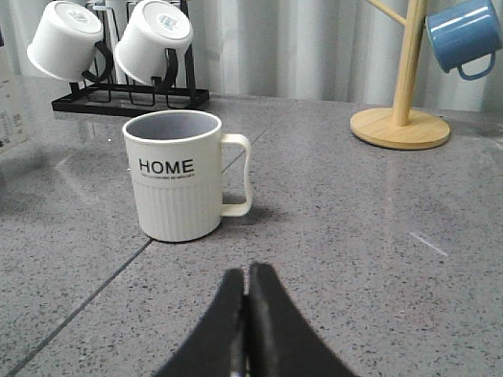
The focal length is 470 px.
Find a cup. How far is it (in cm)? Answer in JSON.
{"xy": [173, 146], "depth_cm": 36.5}
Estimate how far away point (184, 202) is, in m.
0.390
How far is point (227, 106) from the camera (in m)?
0.773
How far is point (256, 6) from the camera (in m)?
0.770
